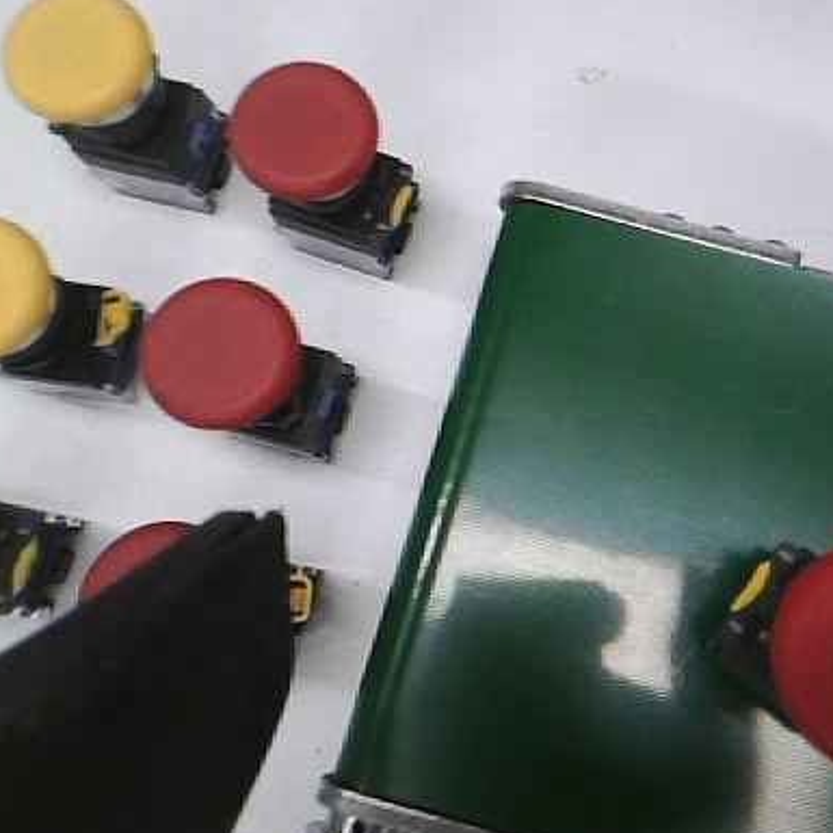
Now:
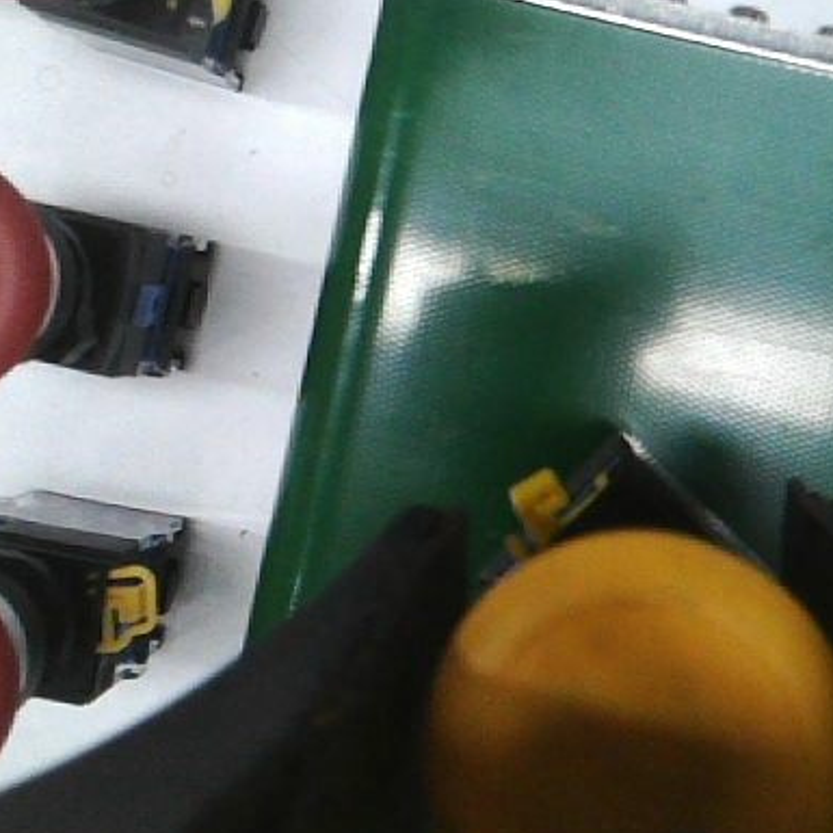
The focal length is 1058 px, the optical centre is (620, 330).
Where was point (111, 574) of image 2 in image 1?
[289, 577]
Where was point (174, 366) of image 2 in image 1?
[325, 458]
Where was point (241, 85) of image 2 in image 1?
[390, 276]
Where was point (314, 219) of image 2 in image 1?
[429, 365]
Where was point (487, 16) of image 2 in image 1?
[568, 224]
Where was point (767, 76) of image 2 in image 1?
[732, 266]
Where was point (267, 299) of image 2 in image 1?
[391, 417]
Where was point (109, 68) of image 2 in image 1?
[303, 261]
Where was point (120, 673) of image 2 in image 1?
hidden
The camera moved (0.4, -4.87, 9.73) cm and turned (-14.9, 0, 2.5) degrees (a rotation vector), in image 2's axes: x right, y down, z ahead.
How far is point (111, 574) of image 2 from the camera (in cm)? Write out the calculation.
Same point in image 1: (289, 577)
Lens distortion: small
Corrected for the turn = (289, 577) rotated by (14.9, 0, -2.5) degrees = (303, 311)
Disparity in y = 311 − 574 = -263 px
Pixels from centre = 311 − 330 = -19 px
Depth = (focal length × move down − pixels from centre × move ahead) ÷ disparity = (1058 × (-4.87) − (-19) × 9.73) ÷ (-263) = (-5152.46 − (-184.87)) ÷ (-263) = -4967.59 ÷ (-263) = 18.9 cm
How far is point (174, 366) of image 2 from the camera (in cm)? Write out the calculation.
Same point in image 1: (325, 458)
Lens distortion: small
Corrected for the turn = (325, 458) rotated by (14.9, 0, -2.5) degrees = (325, 194)
Disparity in y = 194 − 366 = -172 px
Pixels from centre = 194 − 330 = -136 px
Depth = (focal length × move down − pixels from centre × move ahead) ÷ disparity = (1058 × (-4.87) − (-136) × 9.73) ÷ (-172) = (-5152.46 − (-1323.28)) ÷ (-172) = -3829.18 ÷ (-172) = 22.3 cm
